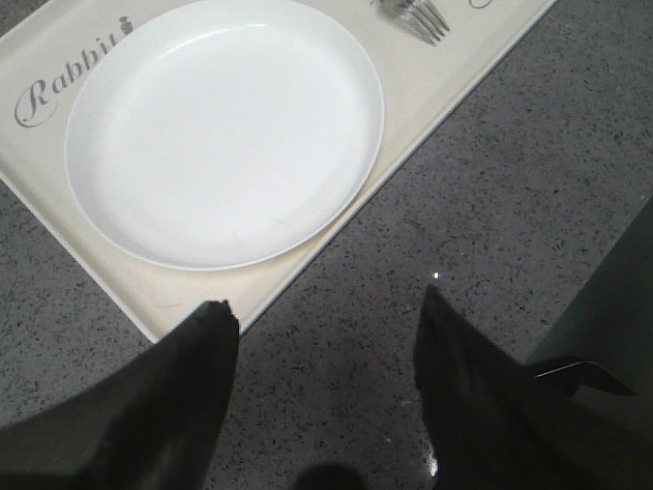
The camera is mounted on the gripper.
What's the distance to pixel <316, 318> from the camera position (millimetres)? It's roughly 263 mm from the lens.
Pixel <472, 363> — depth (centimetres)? Pixel <472, 363> sits about 9.0 cm away.
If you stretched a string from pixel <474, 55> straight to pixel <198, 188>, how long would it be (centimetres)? Best guess: 18.7 cm.
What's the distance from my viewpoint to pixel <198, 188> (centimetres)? That's 29.3 cm.
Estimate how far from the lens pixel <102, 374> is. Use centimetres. Approximately 26.3 cm.
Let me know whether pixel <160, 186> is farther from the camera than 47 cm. nope
